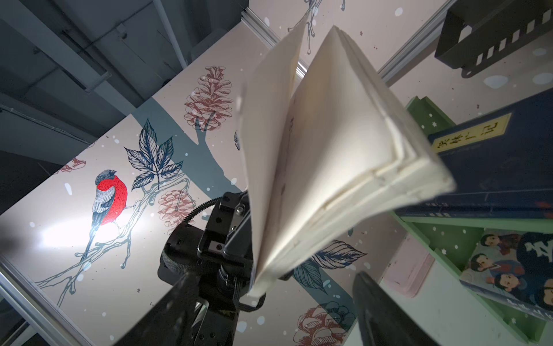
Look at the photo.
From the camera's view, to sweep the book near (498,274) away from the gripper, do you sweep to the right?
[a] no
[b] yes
[b] yes
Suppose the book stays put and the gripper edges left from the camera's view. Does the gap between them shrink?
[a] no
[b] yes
[a] no
